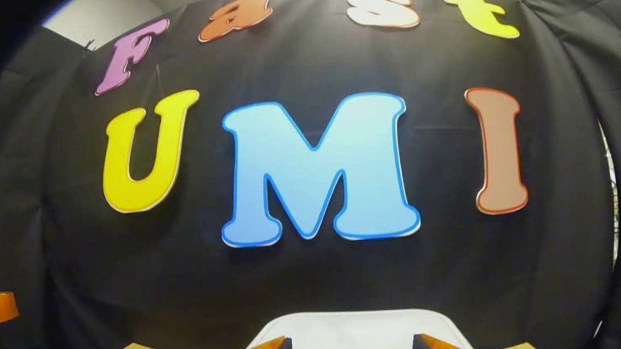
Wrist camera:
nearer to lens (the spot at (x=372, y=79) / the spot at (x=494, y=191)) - The spot at (x=494, y=191).
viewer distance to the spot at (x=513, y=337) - 371 millimetres.
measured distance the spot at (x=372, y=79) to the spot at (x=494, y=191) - 346 millimetres.
